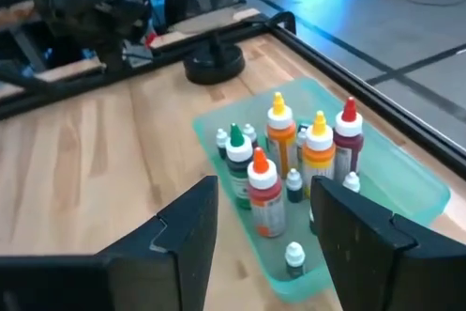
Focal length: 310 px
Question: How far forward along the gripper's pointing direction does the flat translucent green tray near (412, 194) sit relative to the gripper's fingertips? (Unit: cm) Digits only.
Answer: 18.8

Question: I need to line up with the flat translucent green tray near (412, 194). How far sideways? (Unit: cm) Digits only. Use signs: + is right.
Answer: 17.0

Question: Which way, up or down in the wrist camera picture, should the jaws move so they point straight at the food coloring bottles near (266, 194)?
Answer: down

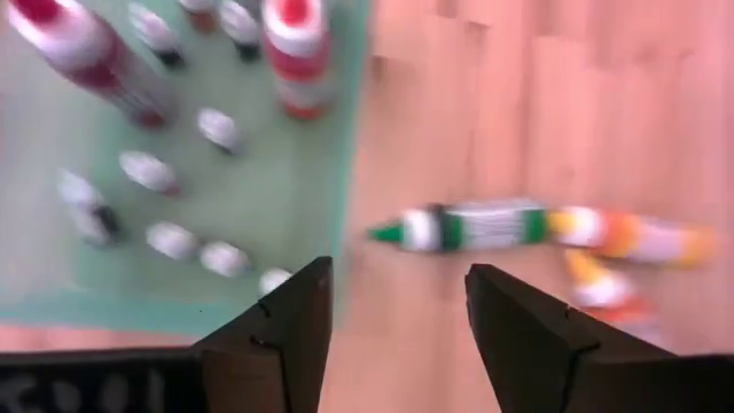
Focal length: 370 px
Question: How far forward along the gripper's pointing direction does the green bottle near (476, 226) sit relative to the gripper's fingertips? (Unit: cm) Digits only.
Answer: 12.3

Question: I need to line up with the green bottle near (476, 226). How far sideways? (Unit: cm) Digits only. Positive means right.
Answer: 5.7

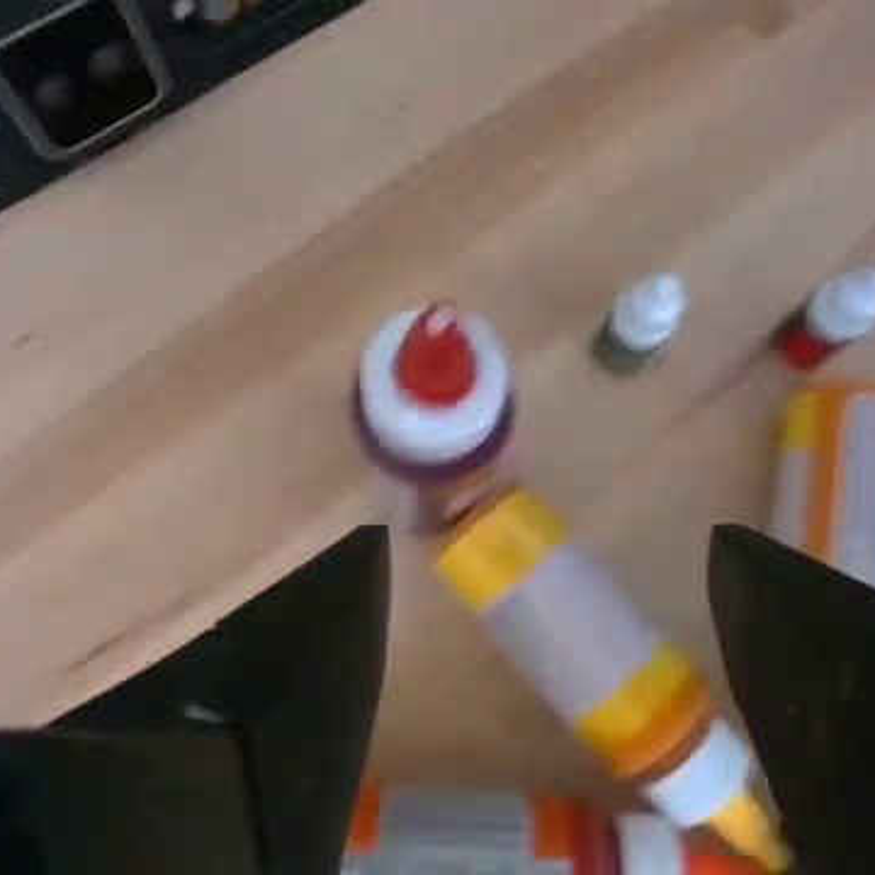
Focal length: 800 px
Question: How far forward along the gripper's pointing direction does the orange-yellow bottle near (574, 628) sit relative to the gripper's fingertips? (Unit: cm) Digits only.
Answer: 7.1

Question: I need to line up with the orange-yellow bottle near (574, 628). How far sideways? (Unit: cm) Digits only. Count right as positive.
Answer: 0.9

